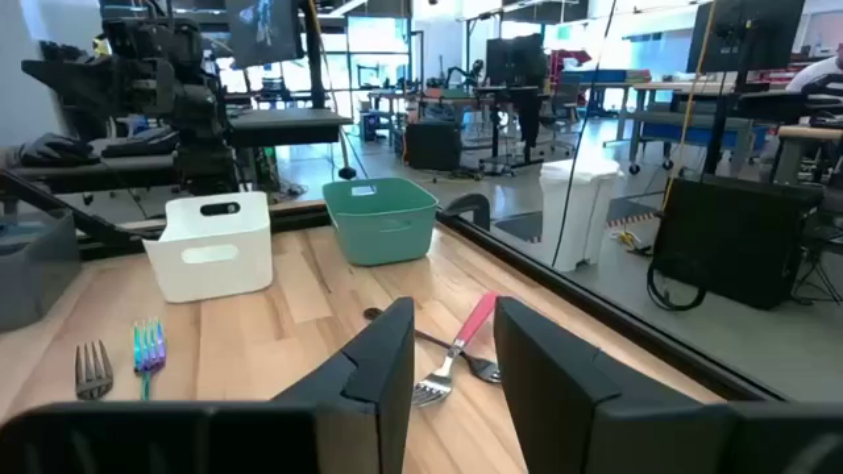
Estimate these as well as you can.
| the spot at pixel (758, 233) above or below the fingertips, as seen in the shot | Above |
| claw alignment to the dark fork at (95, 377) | Left: 11.6 inches and down: 7.4 inches |
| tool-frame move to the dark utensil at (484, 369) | Right: 1.8 inches, down: 7.2 inches and forward: 8.4 inches |
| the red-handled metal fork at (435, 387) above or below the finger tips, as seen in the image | Below |
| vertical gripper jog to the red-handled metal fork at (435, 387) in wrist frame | Down: 7.2 inches |
